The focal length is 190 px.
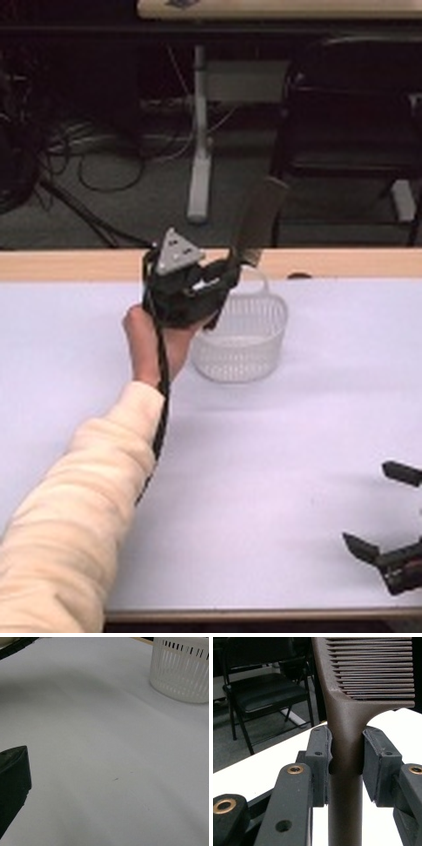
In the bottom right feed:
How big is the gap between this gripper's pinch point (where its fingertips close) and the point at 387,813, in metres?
0.174

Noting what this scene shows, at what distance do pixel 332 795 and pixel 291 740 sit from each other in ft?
1.037

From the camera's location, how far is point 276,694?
106.7cm

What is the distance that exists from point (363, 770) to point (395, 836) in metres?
0.164

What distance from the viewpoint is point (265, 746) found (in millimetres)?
1367

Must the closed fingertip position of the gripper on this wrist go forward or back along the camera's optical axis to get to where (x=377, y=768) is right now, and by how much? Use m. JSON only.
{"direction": "back", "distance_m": 0.032}

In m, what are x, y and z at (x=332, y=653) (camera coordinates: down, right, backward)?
(-0.045, 0.008, -0.098)

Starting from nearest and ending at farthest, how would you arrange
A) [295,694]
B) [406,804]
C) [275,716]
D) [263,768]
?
[406,804]
[263,768]
[295,694]
[275,716]

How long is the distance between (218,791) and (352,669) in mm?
292

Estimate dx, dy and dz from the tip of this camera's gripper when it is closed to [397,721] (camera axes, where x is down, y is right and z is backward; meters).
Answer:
(-0.049, 0.164, -0.308)

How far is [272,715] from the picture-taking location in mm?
1711

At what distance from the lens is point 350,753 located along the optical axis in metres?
0.097

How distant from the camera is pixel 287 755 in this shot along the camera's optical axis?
1.198ft

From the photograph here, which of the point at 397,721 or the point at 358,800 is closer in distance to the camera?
the point at 358,800

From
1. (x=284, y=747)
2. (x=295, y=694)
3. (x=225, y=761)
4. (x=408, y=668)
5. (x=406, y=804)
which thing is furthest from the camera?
(x=225, y=761)

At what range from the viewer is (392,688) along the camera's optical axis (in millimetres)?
96

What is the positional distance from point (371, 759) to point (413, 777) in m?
0.022

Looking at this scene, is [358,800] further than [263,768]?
No

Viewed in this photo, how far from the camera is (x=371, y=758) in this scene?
8.5 cm

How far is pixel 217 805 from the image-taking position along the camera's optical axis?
6.2 centimetres

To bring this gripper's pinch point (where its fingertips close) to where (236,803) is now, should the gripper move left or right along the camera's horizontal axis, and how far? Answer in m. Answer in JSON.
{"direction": "left", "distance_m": 0.045}

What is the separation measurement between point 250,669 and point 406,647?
63.30 inches

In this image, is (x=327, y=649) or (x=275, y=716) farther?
(x=275, y=716)

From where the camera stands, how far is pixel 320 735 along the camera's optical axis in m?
0.097

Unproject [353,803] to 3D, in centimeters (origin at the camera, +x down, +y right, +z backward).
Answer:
(3.4, 2.0, -10.0)

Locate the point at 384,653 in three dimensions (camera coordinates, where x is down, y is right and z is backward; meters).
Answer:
(-0.045, 0.035, -0.095)

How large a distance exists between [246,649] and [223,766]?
0.746m
